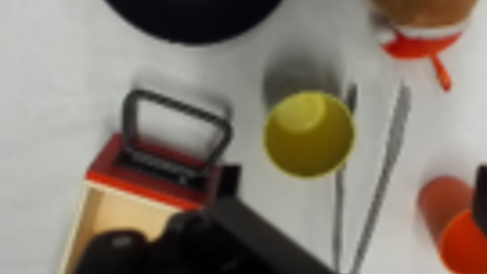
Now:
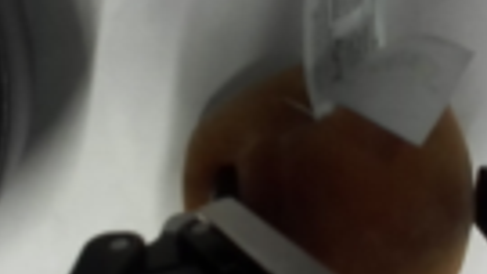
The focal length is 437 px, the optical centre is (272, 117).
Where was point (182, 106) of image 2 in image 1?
out of view
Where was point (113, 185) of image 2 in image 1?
out of view
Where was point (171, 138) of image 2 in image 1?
out of view
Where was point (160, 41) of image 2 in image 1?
out of view
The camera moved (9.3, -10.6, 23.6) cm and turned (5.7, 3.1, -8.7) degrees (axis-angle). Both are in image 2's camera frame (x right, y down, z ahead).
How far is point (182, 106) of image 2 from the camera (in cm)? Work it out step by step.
Same point in image 1: out of view, so can't triangulate
Depth by eye ≈ 17.5 cm
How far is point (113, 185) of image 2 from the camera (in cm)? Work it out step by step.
Same point in image 1: out of view, so can't triangulate
Depth by eye ≈ 18.0 cm
